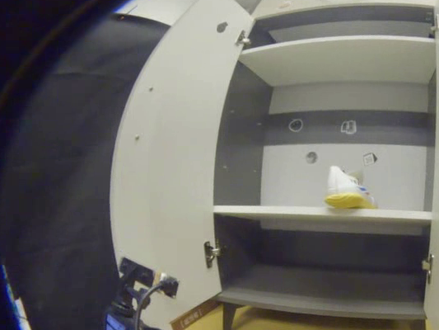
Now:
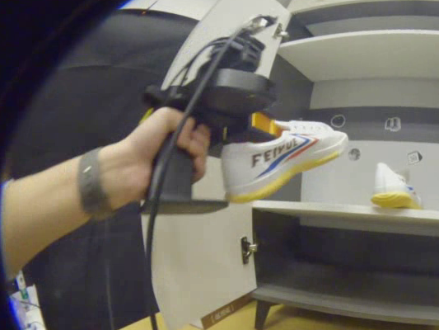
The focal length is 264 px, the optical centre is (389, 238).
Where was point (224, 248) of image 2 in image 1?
[190, 253]
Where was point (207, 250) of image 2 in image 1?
[175, 254]
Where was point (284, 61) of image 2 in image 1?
[245, 67]
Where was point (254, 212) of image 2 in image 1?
[216, 217]
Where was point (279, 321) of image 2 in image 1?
[246, 322]
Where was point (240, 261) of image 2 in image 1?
[204, 265]
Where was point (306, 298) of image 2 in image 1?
[270, 298]
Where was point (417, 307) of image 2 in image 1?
[375, 302]
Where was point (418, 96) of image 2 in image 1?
[374, 99]
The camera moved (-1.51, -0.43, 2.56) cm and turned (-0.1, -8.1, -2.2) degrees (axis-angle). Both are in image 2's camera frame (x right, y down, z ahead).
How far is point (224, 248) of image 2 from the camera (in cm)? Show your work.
In image 1: (190, 253)
Lens distortion: too large to triangulate
Depth by eye ≈ 42.7 cm
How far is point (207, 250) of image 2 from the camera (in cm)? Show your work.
In image 1: (175, 254)
Lens distortion: too large to triangulate
Depth by eye ≈ 38.3 cm
